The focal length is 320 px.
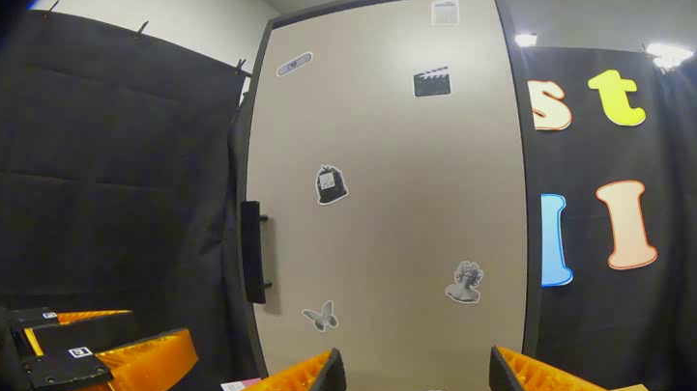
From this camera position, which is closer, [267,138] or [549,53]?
[267,138]

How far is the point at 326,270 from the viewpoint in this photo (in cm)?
36.8

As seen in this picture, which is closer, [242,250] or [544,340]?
[242,250]

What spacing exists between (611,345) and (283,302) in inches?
37.26

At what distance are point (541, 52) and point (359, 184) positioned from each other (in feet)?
4.240

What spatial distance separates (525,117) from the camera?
299 millimetres

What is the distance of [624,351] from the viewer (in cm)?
54.1

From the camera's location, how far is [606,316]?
61.9 cm

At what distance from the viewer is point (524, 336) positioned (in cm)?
26.9

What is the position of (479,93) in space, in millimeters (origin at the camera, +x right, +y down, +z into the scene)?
(146, -139, 321)

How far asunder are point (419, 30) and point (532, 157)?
0.812 ft

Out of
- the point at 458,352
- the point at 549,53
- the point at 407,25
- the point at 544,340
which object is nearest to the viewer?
the point at 458,352

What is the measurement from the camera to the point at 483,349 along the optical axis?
28.6cm

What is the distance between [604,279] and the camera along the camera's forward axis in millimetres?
663

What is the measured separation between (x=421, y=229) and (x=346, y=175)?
11.5 cm

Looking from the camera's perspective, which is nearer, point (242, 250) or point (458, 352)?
point (458, 352)

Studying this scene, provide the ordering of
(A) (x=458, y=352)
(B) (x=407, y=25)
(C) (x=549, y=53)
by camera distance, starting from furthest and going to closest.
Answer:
(C) (x=549, y=53) → (B) (x=407, y=25) → (A) (x=458, y=352)

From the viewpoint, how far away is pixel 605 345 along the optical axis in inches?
23.05

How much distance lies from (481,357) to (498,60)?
0.408m

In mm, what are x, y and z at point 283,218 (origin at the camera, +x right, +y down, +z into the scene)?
(-85, 33, 397)

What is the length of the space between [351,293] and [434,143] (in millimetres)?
221

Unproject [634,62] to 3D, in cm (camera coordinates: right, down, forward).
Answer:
(121.6, -74.1, 81.8)

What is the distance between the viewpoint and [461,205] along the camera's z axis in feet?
1.040
